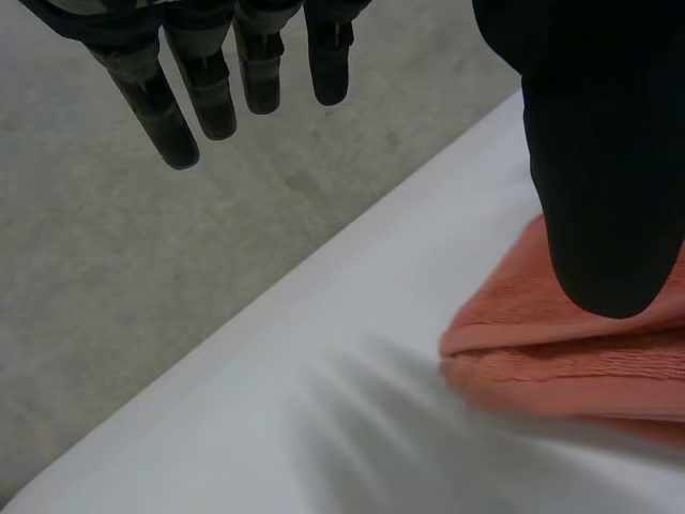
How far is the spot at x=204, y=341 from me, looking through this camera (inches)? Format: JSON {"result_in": 24.9}
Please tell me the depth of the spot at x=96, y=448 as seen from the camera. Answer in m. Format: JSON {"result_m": 0.519}
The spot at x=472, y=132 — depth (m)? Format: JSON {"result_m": 0.763}
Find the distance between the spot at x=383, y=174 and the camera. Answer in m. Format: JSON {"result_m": 0.734}
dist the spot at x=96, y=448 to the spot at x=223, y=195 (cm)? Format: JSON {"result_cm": 37.4}
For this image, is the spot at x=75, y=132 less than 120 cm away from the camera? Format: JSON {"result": true}
